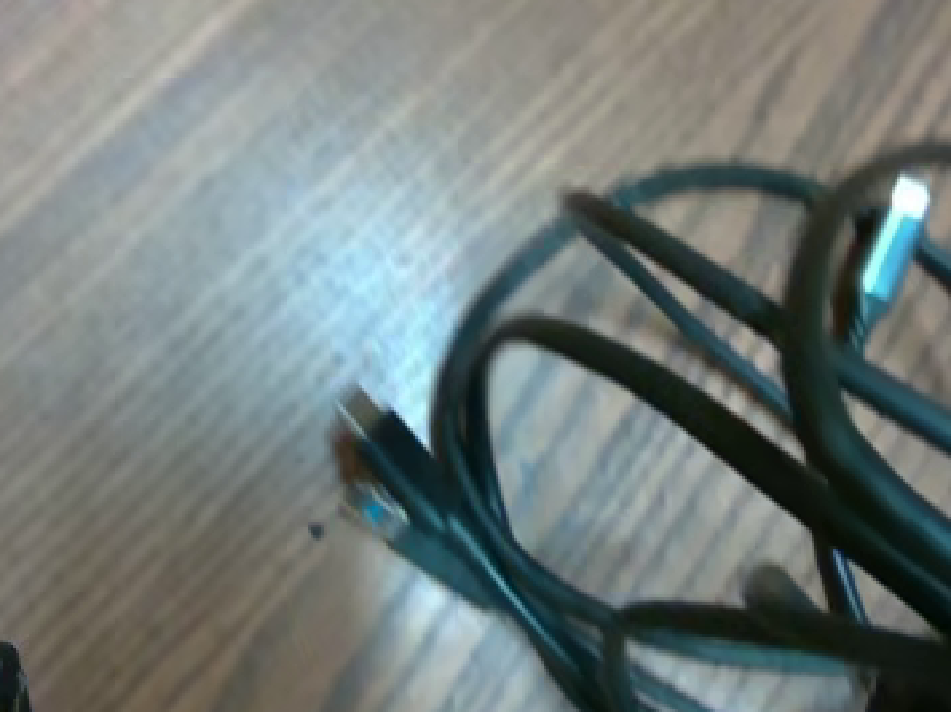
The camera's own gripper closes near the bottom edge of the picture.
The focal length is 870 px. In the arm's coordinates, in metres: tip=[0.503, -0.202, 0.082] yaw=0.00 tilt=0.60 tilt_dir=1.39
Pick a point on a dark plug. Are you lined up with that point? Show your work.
Dark plug: pixel (379, 464)
Spot straight below the gripper: (403, 606)
Offset right in the picture ~ -0.006 m
Offset up in the picture ~ 0.029 m
Picture right, in the arm's axes = (cos(yaw), sin(yaw)) = (cos(0.00), sin(0.00)) = (1.000, 0.000)
Picture up, in the arm's axes = (-sin(yaw), cos(yaw)) = (0.000, 1.000)
Move = offset right * picture right + offset up * picture up = -0.006 * (1.000, 0.000) + 0.029 * (0.000, 1.000) = (-0.006, 0.029) m
Goal = tip + move = (0.503, -0.202) + (-0.006, 0.029) = (0.497, -0.173) m
Distance to move = sqrt((-0.006)**2 + 0.029**2) = 0.030 m
Lined up (within 0.02 m)? 0.030 >= 0.02, so no
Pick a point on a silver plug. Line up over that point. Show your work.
Silver plug: pixel (896, 239)
Spot straight below the gripper: (403, 606)
Offset right in the picture ~ 0.110 m
Offset up in the picture ~ 0.083 m
Picture right, in the arm's axes = (cos(yaw), sin(yaw)) = (cos(0.00), sin(0.00)) = (1.000, 0.000)
Picture up, in the arm's axes = (-sin(yaw), cos(yaw)) = (0.000, 1.000)
Move = offset right * picture right + offset up * picture up = 0.110 * (1.000, 0.000) + 0.083 * (0.000, 1.000) = (0.110, 0.083) m
Goal = tip + move = (0.503, -0.202) + (0.110, 0.083) = (0.613, -0.119) m
Distance to move = sqrt(0.110**2 + 0.083**2) = 0.138 m
Lined up before moving (within 0.02 m)? 0.138 >= 0.02, so no
